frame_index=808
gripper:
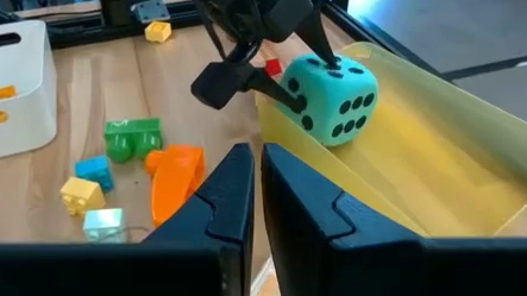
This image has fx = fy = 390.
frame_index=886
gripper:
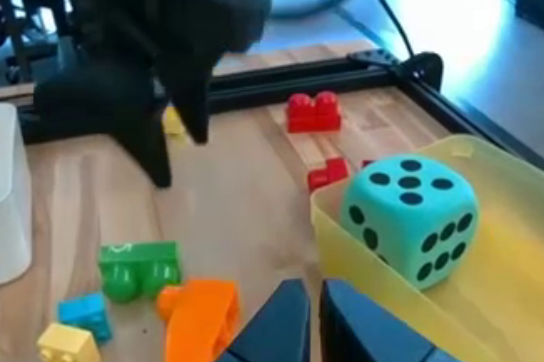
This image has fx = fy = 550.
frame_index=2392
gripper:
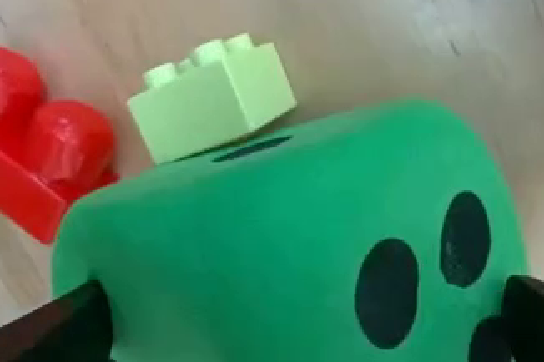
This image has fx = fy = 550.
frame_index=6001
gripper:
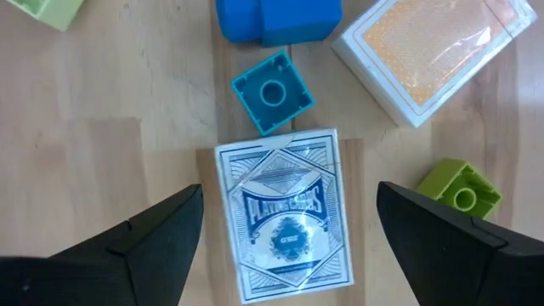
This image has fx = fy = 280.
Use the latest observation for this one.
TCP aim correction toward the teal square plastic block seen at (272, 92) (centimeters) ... 1.0 left / 3.4 up
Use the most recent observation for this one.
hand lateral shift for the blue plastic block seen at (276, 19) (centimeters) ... 0.8 left
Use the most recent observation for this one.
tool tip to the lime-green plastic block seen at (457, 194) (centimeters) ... 10.6
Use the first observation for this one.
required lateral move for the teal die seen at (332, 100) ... right
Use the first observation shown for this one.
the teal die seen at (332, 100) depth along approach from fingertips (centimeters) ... 26.2
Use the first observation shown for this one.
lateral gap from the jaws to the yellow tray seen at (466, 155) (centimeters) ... 25.4 right
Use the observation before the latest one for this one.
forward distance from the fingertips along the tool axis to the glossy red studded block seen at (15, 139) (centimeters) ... 6.6
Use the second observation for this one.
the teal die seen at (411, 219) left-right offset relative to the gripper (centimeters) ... 8.8 right
